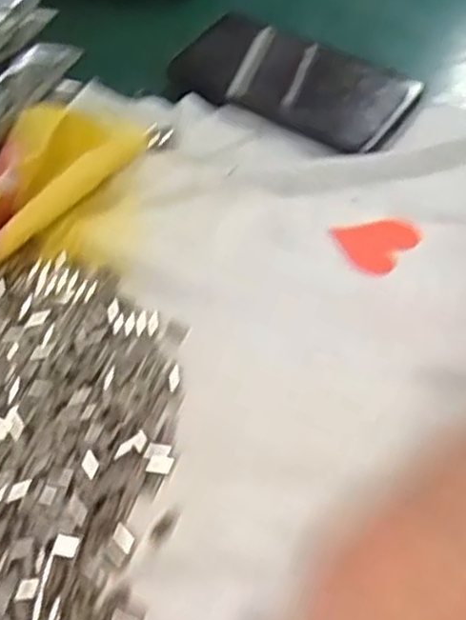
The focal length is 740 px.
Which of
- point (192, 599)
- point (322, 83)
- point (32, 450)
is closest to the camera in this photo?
point (192, 599)

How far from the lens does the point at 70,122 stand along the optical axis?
0.434 m

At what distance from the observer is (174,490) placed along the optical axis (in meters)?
0.332

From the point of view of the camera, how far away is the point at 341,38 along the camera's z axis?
950 millimetres

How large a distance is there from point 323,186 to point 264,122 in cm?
7.2

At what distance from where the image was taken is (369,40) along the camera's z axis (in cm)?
93.8

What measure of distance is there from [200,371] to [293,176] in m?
0.140

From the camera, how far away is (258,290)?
1.287ft

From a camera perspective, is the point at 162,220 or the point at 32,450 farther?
the point at 162,220

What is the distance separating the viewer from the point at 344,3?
2.950 ft

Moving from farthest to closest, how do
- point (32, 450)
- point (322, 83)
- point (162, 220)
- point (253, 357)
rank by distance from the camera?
point (322, 83)
point (162, 220)
point (253, 357)
point (32, 450)

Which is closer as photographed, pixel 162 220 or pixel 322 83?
pixel 162 220

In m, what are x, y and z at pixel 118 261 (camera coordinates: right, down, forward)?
(-0.063, -0.027, 0.406)

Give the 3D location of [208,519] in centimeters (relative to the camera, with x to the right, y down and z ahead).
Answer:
(-1.1, 8.7, 32.3)

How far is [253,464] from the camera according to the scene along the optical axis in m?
0.336

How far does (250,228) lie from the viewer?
0.416 meters

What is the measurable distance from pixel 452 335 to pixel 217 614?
0.168 metres

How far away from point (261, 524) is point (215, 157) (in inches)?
8.79

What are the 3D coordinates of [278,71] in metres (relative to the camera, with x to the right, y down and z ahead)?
(0.031, -0.160, 0.491)

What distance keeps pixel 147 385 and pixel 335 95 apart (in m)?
0.237

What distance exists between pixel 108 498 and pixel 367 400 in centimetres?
12.5

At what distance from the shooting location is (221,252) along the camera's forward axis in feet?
1.331
